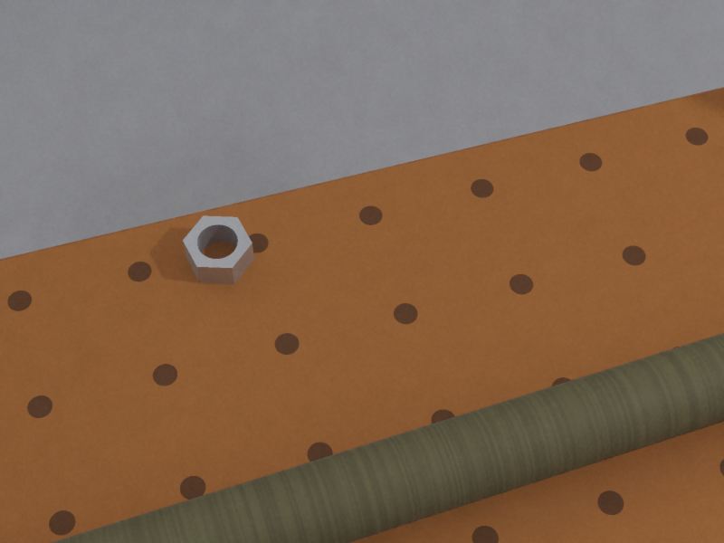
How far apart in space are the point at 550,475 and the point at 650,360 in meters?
0.045

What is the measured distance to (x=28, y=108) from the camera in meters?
1.610

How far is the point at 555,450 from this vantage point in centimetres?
39.6

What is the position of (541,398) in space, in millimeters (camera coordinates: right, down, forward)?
(52, 37, 402)

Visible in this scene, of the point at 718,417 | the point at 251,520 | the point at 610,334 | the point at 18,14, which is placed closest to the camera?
the point at 251,520

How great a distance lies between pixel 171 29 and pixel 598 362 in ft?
4.304

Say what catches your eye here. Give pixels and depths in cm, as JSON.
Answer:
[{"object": "nut", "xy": [215, 233], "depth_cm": 45.4}]

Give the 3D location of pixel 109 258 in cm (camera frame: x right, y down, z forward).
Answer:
(-8.2, -0.4, 45.4)

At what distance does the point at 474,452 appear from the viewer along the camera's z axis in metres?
0.392

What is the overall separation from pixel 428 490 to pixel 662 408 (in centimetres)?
7.2

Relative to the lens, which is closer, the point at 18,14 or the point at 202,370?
the point at 202,370

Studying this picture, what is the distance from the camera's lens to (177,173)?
156.3cm

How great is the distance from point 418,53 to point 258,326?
49.07 inches

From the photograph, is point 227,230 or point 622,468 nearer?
point 622,468

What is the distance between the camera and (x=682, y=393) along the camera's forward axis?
1.321 feet

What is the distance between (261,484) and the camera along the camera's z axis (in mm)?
389

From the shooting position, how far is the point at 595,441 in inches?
15.69

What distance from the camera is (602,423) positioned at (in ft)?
1.307
